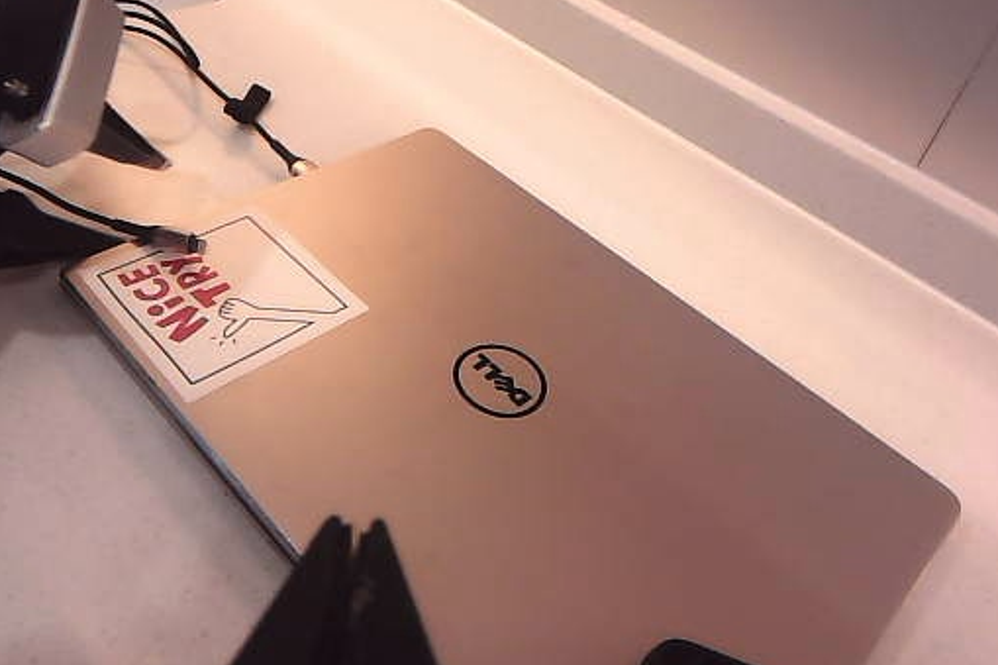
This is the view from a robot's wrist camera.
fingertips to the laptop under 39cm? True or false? True.
